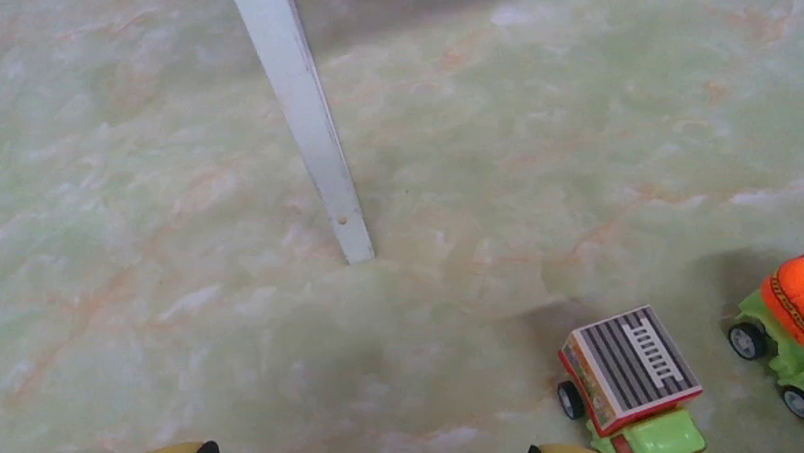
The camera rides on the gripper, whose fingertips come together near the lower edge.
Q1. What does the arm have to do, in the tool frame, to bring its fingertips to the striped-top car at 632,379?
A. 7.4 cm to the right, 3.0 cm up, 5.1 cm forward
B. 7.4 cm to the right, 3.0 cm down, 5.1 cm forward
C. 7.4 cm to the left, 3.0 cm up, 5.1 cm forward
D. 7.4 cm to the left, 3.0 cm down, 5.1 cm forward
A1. B. 7.4 cm to the right, 3.0 cm down, 5.1 cm forward

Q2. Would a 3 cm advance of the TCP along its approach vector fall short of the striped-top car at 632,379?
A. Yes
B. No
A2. A. Yes

